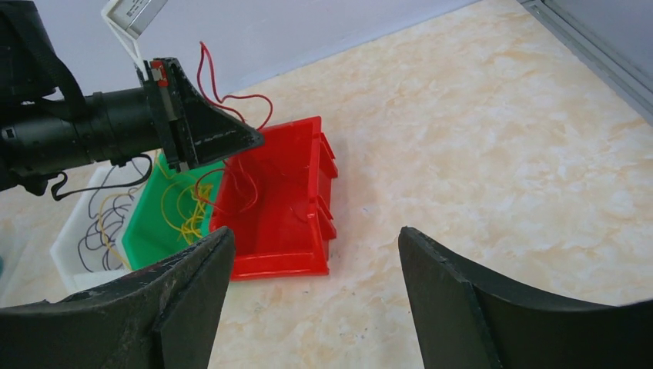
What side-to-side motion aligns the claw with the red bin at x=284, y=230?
1.9 in to the left
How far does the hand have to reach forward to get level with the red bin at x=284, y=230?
5.8 in
